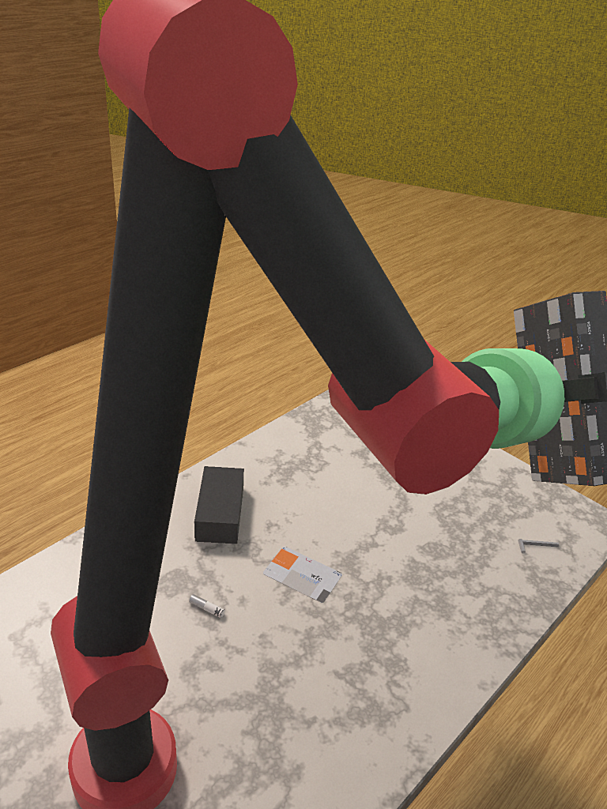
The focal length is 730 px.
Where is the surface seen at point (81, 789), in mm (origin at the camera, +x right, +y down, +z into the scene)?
(-198, 343, 648)

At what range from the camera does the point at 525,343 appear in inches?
27.58

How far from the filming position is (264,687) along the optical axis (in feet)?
2.55

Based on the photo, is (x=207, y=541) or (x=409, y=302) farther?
(x=409, y=302)

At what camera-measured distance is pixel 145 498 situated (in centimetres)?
47.1

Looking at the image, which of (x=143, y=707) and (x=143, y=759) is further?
(x=143, y=759)

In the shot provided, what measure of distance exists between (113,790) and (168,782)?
5.1 centimetres

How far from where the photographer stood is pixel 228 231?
3.51 meters

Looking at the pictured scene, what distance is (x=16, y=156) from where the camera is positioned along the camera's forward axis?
213.7 cm

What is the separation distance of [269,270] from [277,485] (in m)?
0.67

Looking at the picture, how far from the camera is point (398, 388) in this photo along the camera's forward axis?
0.42m

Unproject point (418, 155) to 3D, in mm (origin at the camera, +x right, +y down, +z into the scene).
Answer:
(651, -1412, 4114)

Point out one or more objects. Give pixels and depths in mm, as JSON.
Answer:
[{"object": "card", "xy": [303, 574], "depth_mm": 905}, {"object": "box", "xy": [573, 354], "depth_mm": 637}]

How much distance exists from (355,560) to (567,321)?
43.2 centimetres

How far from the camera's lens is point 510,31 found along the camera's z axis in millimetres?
3648

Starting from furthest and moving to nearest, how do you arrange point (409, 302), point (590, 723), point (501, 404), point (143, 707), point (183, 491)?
point (409, 302) > point (590, 723) > point (183, 491) > point (143, 707) > point (501, 404)

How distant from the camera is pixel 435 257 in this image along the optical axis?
3.43 metres

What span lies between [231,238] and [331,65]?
129.5cm
